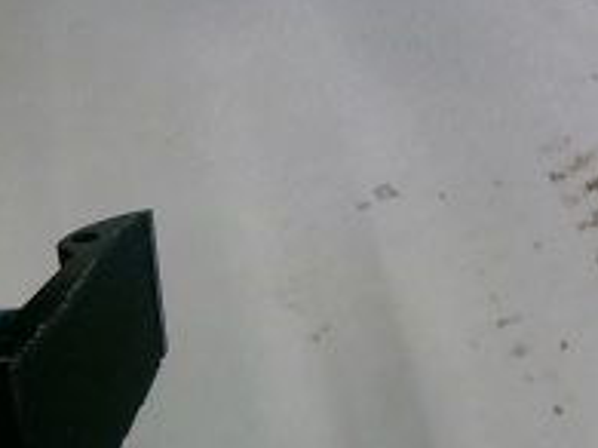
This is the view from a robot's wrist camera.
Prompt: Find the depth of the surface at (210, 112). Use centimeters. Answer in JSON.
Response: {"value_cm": 28.0}

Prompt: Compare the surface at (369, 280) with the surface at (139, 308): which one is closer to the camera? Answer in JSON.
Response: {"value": "surface at (139, 308)"}

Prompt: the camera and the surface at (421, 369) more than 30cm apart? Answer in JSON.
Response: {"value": false}

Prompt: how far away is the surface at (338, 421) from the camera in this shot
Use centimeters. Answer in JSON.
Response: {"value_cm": 22.1}

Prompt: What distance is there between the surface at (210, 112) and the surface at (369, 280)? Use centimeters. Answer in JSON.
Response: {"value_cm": 10.0}

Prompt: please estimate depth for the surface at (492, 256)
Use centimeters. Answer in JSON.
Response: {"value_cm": 23.7}

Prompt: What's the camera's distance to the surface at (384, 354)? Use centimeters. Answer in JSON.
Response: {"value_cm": 22.8}

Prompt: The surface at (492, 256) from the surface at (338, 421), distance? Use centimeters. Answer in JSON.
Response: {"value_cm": 7.9}

